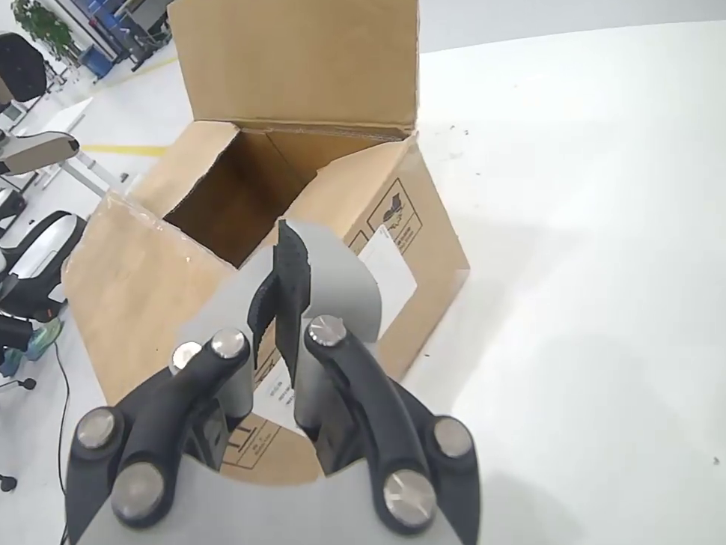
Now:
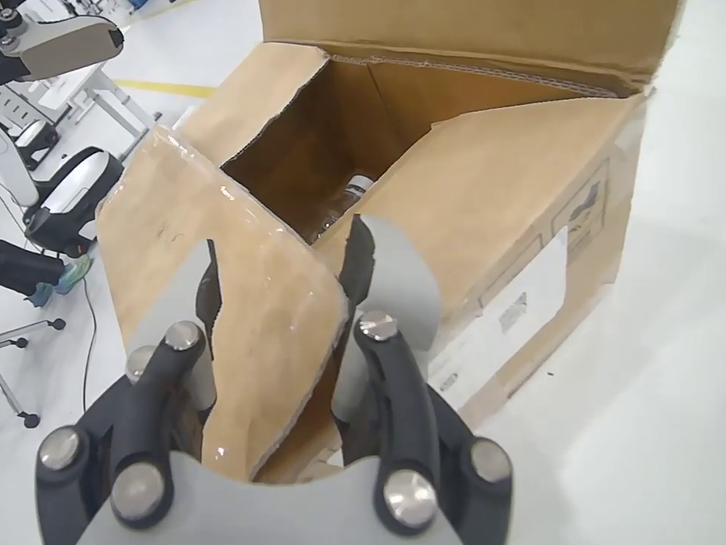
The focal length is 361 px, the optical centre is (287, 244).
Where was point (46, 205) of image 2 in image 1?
[14, 271]
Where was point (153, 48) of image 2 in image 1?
[117, 114]
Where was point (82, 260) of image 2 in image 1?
[52, 324]
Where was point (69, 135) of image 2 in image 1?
[36, 200]
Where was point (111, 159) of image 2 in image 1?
[79, 220]
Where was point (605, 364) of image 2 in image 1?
[467, 335]
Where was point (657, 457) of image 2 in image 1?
[508, 400]
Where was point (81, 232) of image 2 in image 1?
[51, 295]
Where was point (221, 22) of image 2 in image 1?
[181, 87]
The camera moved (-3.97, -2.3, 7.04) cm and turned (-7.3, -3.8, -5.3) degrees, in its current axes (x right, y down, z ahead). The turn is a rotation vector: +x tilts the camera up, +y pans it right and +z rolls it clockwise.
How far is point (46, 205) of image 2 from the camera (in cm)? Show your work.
In image 1: (14, 271)
Lens distortion: too large to triangulate
Depth by eye ~ 197.5 cm
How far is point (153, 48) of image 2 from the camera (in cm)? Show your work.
In image 1: (117, 114)
Lens distortion: small
Without the rotation = (117, 114) rotated by (7.3, 3.8, 5.3) degrees = (152, 49)
Shift in x = 152 - 153 = -1 px, too small to triangulate
Depth by eye ~ 385.8 cm
